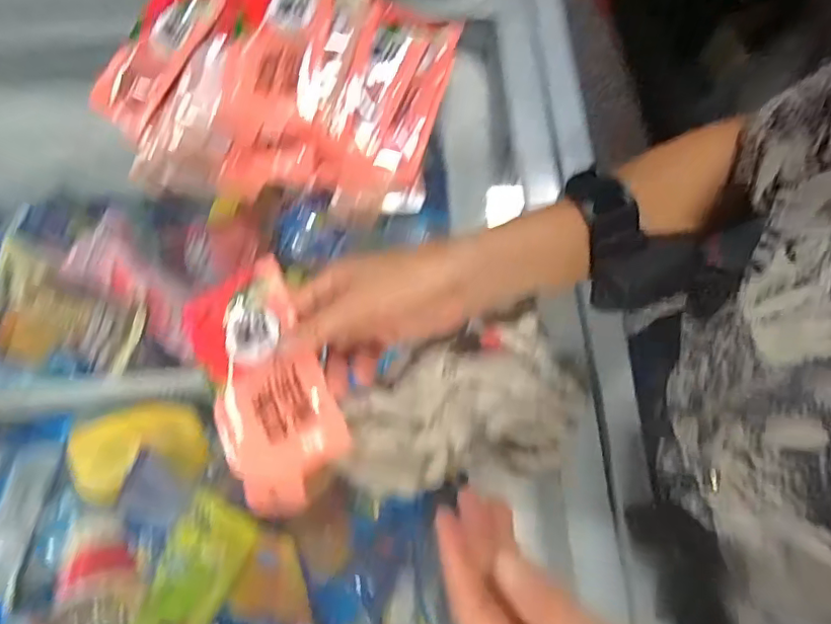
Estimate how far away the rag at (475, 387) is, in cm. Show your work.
Edge pixels: (335, 466), (582, 378)
Actual size ≈ 17.2 cm
Size in pixels = √((582 − 335)² + (466 − 378)²) = 262 px
Focal length ≈ 570 px
Distance = focal length × actual size ÷ size in pixels = 570 × 17.2 ÷ 262 = 37.4 cm
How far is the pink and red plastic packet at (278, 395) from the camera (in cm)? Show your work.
Edge pixels: (220, 282), (308, 505)
Actual size ≈ 15.0 cm
Size in pixels = √((308 − 220)² + (505 − 282)²) = 240 px
Distance = focal length × actual size ÷ size in pixels = 570 × 15.0 ÷ 240 = 35.6 cm
